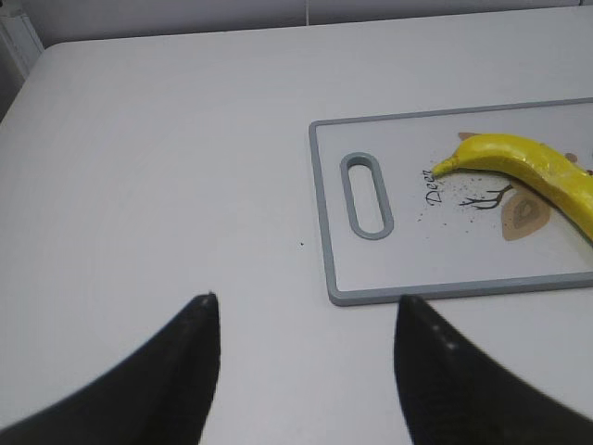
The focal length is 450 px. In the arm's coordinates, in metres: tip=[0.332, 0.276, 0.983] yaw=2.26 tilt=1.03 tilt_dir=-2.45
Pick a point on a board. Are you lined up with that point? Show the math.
Board: pixel (466, 234)
Where the gripper would land if lowered vertically: below the picture
Gap right in the picture ≈ 0.145 m
Gap up in the picture ≈ 0.187 m
Picture right, in the arm's axes = (cos(yaw), sin(yaw)) = (cos(2.26), sin(2.26)) = (-0.636, 0.772)
Picture up, in the arm's axes = (-sin(yaw), cos(yaw)) = (-0.772, -0.636)
Move = gap right × picture right + gap up × picture up = 0.145 × (-0.636, 0.772) + 0.187 × (-0.772, -0.636) = (-0.237, -0.007) m
Target = tip + move = (0.332, 0.276) + (-0.237, -0.007) = (0.095, 0.269) m
Length of the move = √((-0.237)² + (-0.007)²) = 0.237 m
Lined up (within 0.02 m)? 0.237 ≥ 0.02, so no
